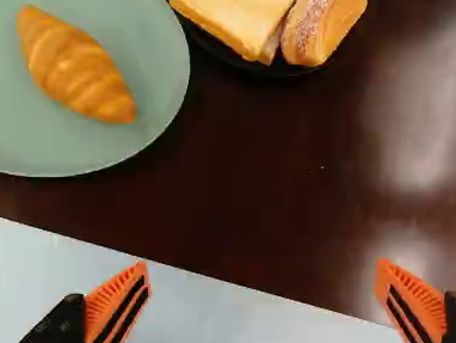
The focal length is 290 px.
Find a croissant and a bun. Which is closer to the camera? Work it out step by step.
Croissant: at (68, 63), depth: about 24.9 cm
Bun: at (324, 14), depth: about 30.7 cm
Compare the depths: 24.9 < 30.7
Answer: croissant
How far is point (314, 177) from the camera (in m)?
0.34
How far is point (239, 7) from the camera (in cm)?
31.2
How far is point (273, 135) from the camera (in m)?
0.34
